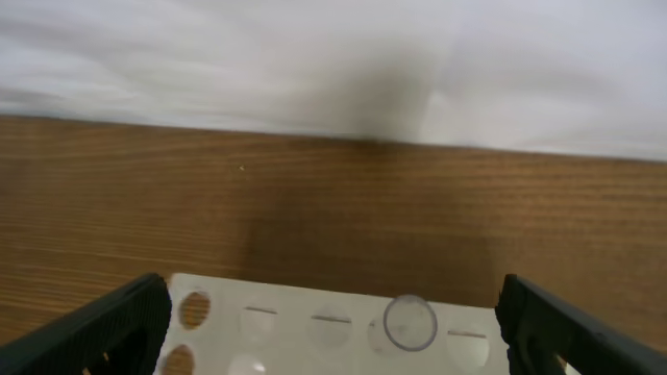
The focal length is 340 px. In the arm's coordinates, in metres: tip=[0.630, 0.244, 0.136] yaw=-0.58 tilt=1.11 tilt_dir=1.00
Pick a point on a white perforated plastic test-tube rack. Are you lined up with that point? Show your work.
White perforated plastic test-tube rack: pixel (278, 329)
Where the gripper would land, going straight down: (345, 320)
Offset right in the picture ≈ -0.028 m
Offset up in the picture ≈ -0.004 m
Picture right, in the arm's axes = (cos(yaw), sin(yaw)) = (cos(-0.58), sin(-0.58)) = (0.836, -0.548)
Picture up, in the arm's axes = (-sin(yaw), cos(yaw)) = (0.548, 0.836)
Move = offset right × picture right + offset up × picture up = -0.028 × (0.836, -0.548) + (-0.004) × (0.548, 0.836) = (-0.026, 0.012) m
New position = tip + move = (0.630, 0.244) + (-0.026, 0.012) = (0.604, 0.256) m
Distance to move = √((-0.026)² + 0.012²) = 0.029 m
Lined up (within 0.02 m)? 0.029 ≥ 0.02, so no
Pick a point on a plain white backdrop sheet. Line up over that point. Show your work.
Plain white backdrop sheet: pixel (515, 74)
Where the gripper would land, going straight down: (345, 320)
Offset right in the picture ≈ 0.107 m
Offset up in the picture ≈ 0.155 m
Picture right, in the arm's axes = (cos(yaw), sin(yaw)) = (cos(-0.58), sin(-0.58)) = (0.836, -0.548)
Picture up, in the arm's axes = (-sin(yaw), cos(yaw)) = (0.548, 0.836)
Move = offset right × picture right + offset up × picture up = 0.107 × (0.836, -0.548) + 0.155 × (0.548, 0.836) = (0.174, 0.071) m
New position = tip + move = (0.630, 0.244) + (0.174, 0.071) = (0.804, 0.315) m
Distance to move = √(0.174² + 0.071²) = 0.188 m
Lined up to begin with (within 0.02 m)? 0.188 ≥ 0.02, so no
